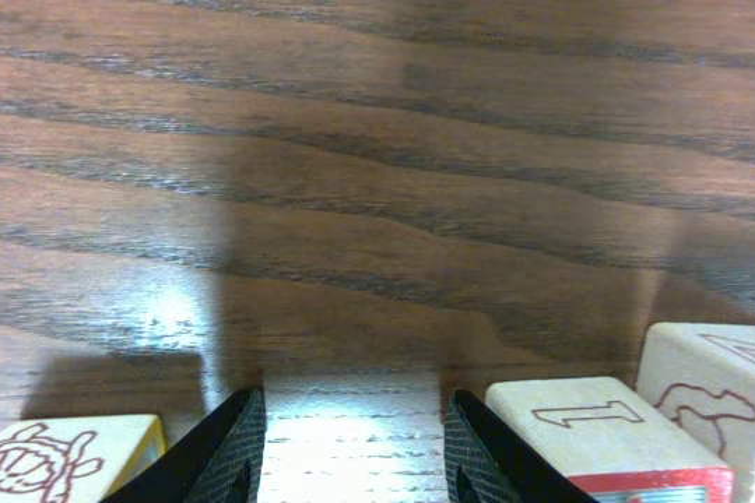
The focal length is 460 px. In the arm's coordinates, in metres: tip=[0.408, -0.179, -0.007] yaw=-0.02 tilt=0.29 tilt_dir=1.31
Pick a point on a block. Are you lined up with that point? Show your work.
Block: at (600, 433)
Going straight down, the gripper lands at: (344, 406)
Offset right in the image ≈ 0.044 m
Offset up in the image ≈ 0.005 m (as if seen from straight overhead; perspective puts the point's pixel below the landing spot)
Image right, in the arm's axes = (cos(yaw), sin(yaw)) = (cos(-0.02), sin(-0.02)) = (1.000, -0.020)
Image up, in the arm's axes = (-sin(yaw), cos(yaw)) = (0.020, 1.000)
Move = offset right × image right + offset up × image up = 0.044 × (1.000, -0.020) + 0.005 × (0.020, 1.000) = (0.044, 0.004) m
Target = tip + move = (0.408, -0.179) + (0.044, 0.004) = (0.452, -0.175) m
Distance to move = √(0.044² + 0.004²) = 0.044 m
Lined up (within 0.02 m)? 0.044 ≥ 0.02, so no
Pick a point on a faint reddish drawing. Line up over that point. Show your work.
Faint reddish drawing: at (34, 461)
Going straight down, the gripper lands at: (344, 406)
Offset right in the image ≈ -0.057 m
Offset up in the image ≈ -0.003 m
Image right, in the arm's axes = (cos(yaw), sin(yaw)) = (cos(-0.02), sin(-0.02)) = (1.000, -0.020)
Image up, in the arm's axes = (-sin(yaw), cos(yaw)) = (0.020, 1.000)
Move = offset right × image right + offset up × image up = -0.057 × (1.000, -0.020) + (-0.003) × (0.020, 1.000) = (-0.057, -0.002) m
Target = tip + move = (0.408, -0.179) + (-0.057, -0.002) = (0.351, -0.181) m
Distance to move = √((-0.057)² + (-0.002)²) = 0.057 m
Lined up before moving (within 0.02 m)? 0.057 ≥ 0.02, so no
